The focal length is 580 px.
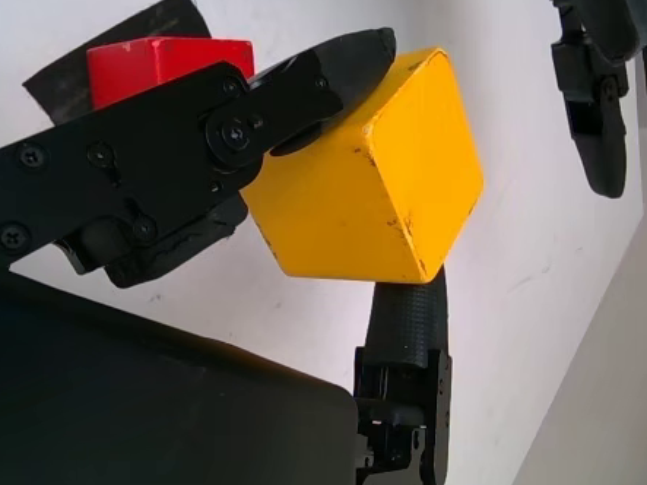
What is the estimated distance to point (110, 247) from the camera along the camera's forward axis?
82 millimetres

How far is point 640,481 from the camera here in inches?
23.79

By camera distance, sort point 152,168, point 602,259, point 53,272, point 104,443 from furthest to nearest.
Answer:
point 602,259, point 53,272, point 152,168, point 104,443

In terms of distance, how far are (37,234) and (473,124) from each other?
0.393 metres

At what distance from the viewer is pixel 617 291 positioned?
2.375 feet

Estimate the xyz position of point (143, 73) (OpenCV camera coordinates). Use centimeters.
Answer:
(-6.2, -5.8, 19.5)

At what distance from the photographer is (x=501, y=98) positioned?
45.1 cm

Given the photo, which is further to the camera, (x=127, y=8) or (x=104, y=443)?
(x=127, y=8)

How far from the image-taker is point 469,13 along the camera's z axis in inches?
15.67

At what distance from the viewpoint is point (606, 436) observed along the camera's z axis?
2.081ft

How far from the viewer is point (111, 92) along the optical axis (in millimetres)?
212

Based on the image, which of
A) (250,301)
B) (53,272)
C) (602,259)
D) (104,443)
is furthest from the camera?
(602,259)

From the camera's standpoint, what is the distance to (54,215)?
0.073 meters

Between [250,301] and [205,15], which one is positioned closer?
[205,15]

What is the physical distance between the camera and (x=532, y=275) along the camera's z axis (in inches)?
21.63

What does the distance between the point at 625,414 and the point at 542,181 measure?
0.306 metres

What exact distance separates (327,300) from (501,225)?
21.6cm

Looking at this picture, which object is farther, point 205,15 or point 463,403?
point 463,403

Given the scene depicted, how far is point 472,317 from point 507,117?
164 millimetres

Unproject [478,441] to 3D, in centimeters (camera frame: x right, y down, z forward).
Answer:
(14.0, 18.0, 51.9)

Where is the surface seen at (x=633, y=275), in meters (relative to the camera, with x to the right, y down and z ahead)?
(0.394, 0.042, 0.736)

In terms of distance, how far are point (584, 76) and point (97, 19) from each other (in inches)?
8.16

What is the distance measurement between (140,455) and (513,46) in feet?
1.503
